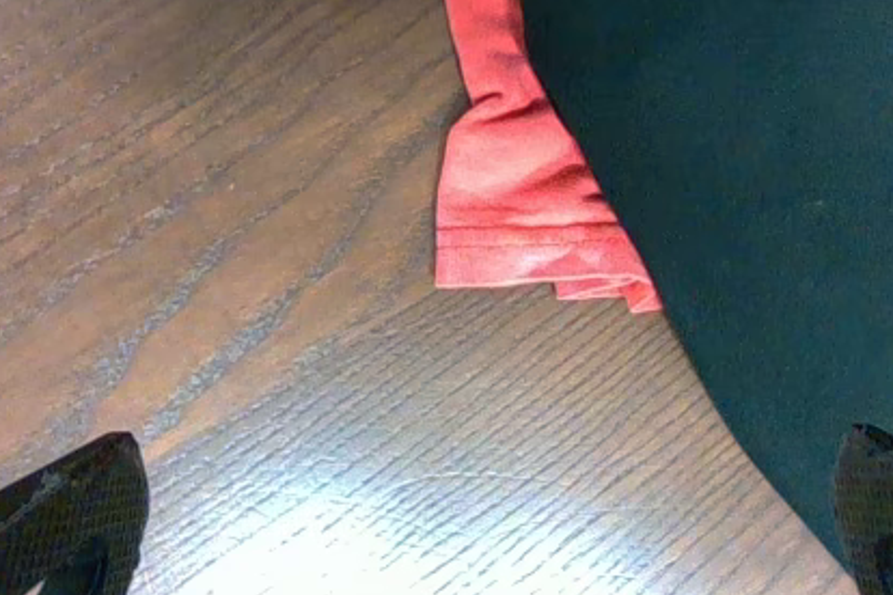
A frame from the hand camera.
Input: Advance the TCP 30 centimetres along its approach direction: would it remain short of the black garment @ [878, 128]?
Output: No
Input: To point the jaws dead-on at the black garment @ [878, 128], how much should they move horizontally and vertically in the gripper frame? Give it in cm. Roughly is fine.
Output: 14 centimetres to the right / 0 centimetres up
